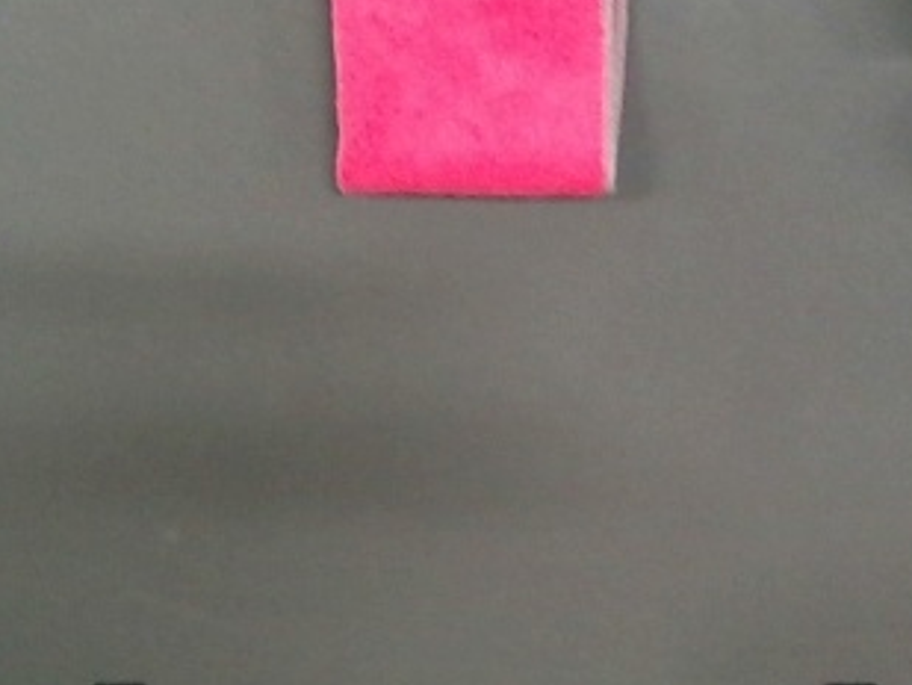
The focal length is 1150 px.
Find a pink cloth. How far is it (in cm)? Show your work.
Position in the image: (476, 13)
Edges: (336, 50), (619, 54)
Span in the image = √((619 − 336)² + (54 − 50)²) = 283 px
Real span ≈ 12.0 cm
Depth = focal length × real span / span in the image = 1150 × 12.0 / 283 = 48.8 cm
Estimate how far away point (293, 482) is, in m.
0.553
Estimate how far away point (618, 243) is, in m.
0.520
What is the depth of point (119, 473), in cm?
55.4
